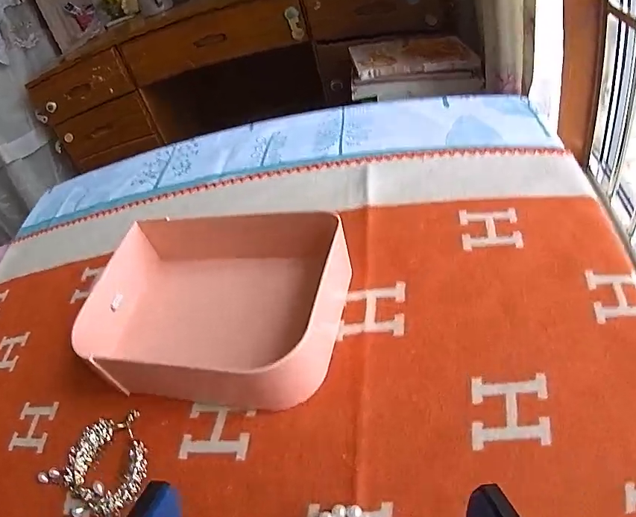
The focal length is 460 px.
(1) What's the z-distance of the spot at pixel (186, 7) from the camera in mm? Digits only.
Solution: 1116
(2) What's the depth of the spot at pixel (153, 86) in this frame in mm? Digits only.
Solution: 1233
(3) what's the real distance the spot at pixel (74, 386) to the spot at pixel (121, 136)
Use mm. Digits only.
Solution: 1165
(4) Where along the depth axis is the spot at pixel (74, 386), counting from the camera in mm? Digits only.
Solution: 318
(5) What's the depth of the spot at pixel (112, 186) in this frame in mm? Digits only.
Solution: 541
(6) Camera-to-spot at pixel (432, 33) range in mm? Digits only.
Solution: 1033
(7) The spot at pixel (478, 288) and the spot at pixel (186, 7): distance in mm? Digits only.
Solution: 1204
